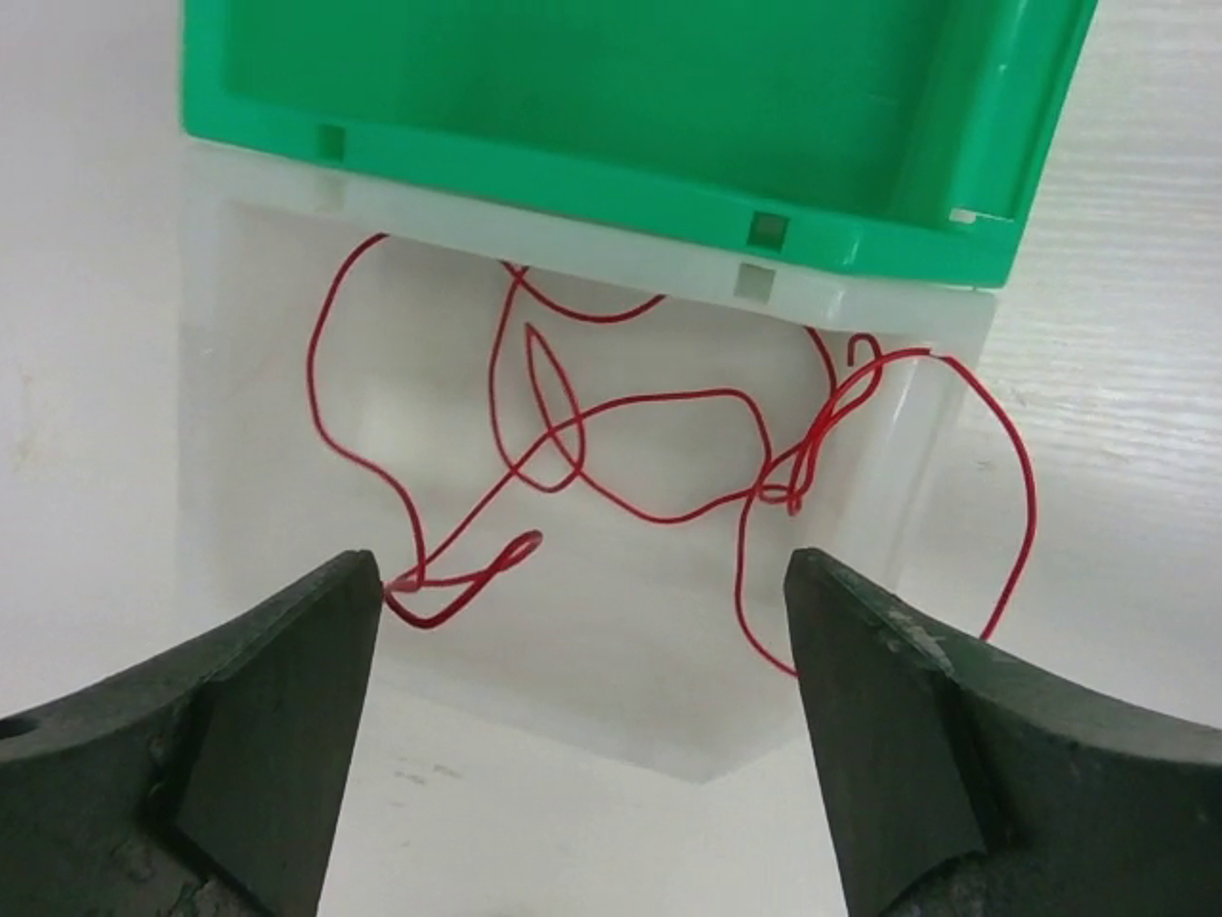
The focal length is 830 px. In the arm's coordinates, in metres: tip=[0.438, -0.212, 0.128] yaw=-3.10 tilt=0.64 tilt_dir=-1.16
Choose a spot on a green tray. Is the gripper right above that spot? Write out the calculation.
Green tray: at (806, 132)
Going straight down, the gripper lands at: (676, 427)
Error right in the image ≈ 0.032 m
Error up in the image ≈ 0.081 m
Image right, in the arm's axes = (cos(yaw), sin(yaw)) = (cos(-3.10), sin(-3.10)) = (-0.999, -0.042)
Image up, in the arm's axes = (-sin(yaw), cos(yaw)) = (0.042, -0.999)
Move = error right · image right + error up · image up = 0.032 · (-0.999, -0.042) + 0.081 · (0.042, -0.999) = (-0.029, -0.082) m
Target = tip + move = (0.438, -0.212) + (-0.029, -0.082) = (0.409, -0.294) m
Distance to move = √((-0.029)² + (-0.082)²) = 0.087 m
Lined up (within 0.02 m)? 0.087 ≥ 0.02, so no
